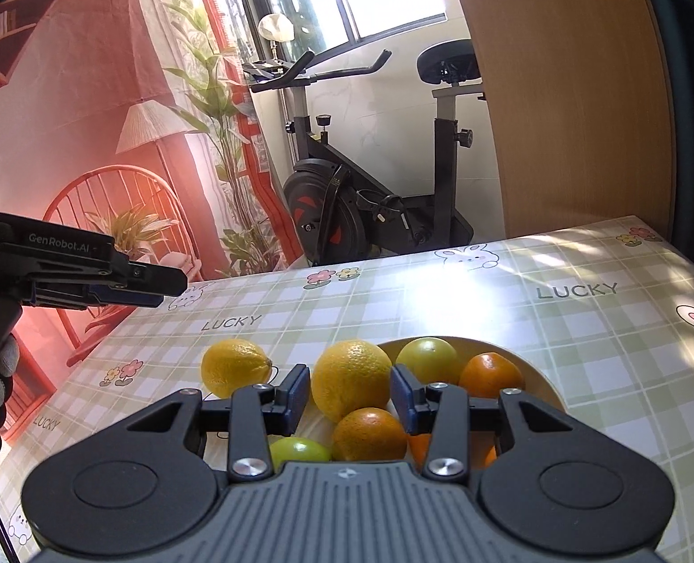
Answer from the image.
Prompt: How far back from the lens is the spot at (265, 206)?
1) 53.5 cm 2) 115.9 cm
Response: 2

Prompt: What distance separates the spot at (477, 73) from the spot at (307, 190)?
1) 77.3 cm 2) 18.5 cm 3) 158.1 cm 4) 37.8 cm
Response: 1

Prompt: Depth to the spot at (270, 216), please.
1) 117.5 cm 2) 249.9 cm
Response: 1

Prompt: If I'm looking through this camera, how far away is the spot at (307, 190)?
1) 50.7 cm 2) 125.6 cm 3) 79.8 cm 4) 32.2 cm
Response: 2

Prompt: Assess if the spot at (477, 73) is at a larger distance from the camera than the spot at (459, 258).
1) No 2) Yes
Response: 2

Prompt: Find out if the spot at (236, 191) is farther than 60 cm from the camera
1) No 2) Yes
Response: 2

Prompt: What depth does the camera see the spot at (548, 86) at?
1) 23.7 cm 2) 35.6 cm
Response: 2

